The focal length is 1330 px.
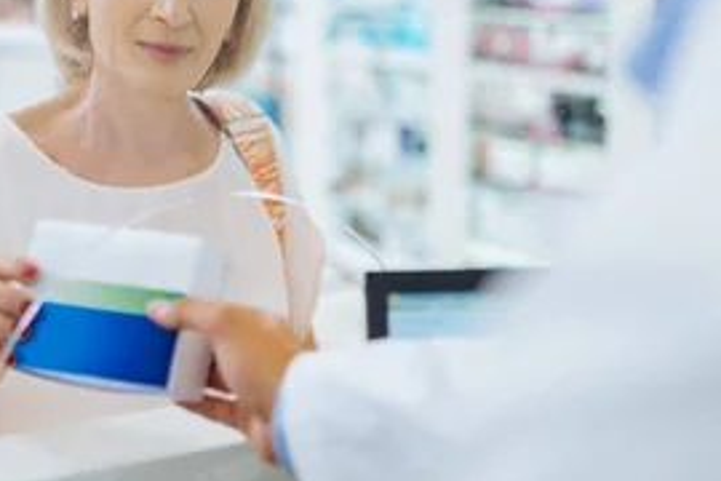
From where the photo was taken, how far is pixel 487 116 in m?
5.43

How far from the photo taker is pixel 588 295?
48cm

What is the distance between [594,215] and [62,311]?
70 centimetres

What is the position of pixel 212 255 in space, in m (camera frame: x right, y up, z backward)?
(-0.13, -0.01, -1.13)

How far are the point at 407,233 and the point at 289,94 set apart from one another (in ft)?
3.67

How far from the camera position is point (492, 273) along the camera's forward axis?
1.17 meters

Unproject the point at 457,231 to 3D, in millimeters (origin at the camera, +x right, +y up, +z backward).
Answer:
(368, 39, -5153)

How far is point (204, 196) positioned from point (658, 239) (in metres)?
0.94

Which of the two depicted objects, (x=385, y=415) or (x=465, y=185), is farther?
(x=465, y=185)

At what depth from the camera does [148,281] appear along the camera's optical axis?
1096 mm

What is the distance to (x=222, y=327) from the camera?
42.0 inches

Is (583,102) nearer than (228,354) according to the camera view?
No

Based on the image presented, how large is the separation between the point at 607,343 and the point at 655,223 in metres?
0.04

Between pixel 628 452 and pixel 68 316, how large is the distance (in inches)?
28.7

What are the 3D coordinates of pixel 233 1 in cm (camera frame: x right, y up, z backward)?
(-13, 24, -132)

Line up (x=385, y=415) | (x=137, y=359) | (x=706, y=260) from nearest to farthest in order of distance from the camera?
1. (x=706, y=260)
2. (x=385, y=415)
3. (x=137, y=359)

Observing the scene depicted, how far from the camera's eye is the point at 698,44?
1.71 ft

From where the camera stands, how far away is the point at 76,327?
3.67 feet

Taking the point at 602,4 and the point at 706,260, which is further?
the point at 602,4

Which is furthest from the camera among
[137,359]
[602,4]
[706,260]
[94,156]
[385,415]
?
[602,4]

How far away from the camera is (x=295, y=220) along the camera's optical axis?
56.4 inches

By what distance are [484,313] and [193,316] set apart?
261mm

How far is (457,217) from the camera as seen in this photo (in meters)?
5.11
